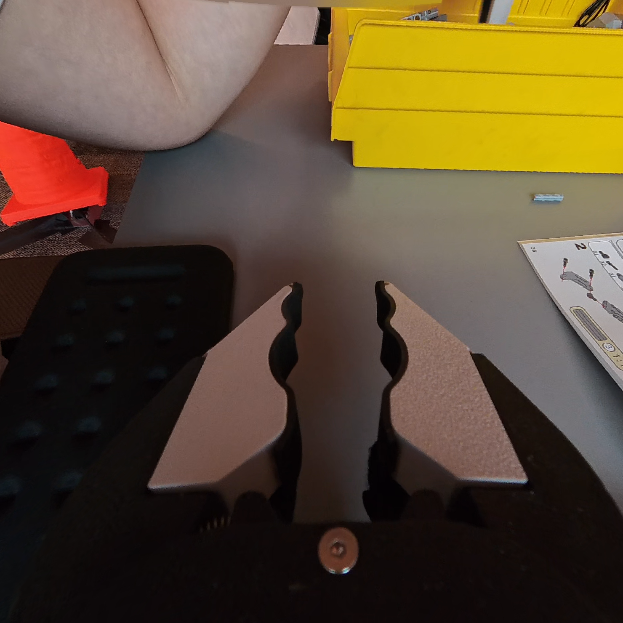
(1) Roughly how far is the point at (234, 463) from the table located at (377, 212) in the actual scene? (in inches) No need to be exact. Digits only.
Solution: 9
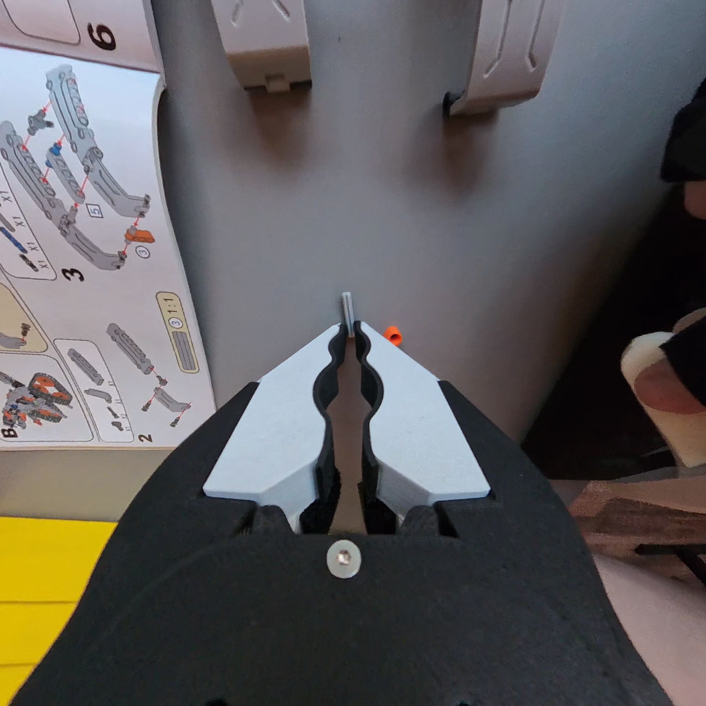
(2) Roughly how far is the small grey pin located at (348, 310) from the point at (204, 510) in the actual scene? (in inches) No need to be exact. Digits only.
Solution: 4
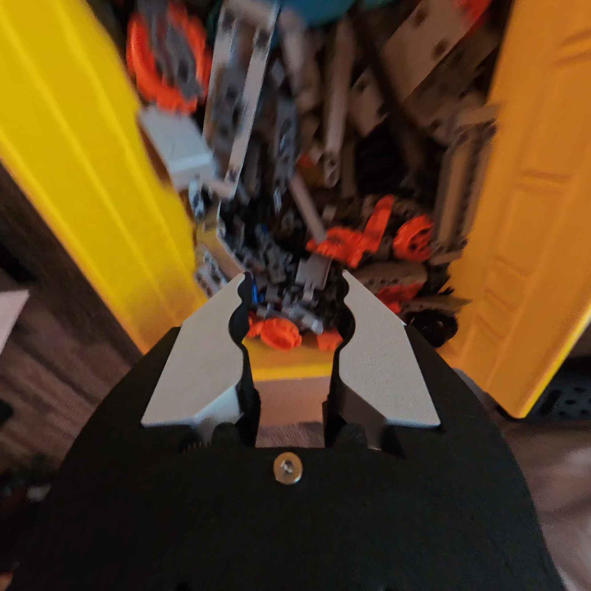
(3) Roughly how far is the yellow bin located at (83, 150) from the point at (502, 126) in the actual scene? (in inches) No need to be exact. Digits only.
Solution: 8
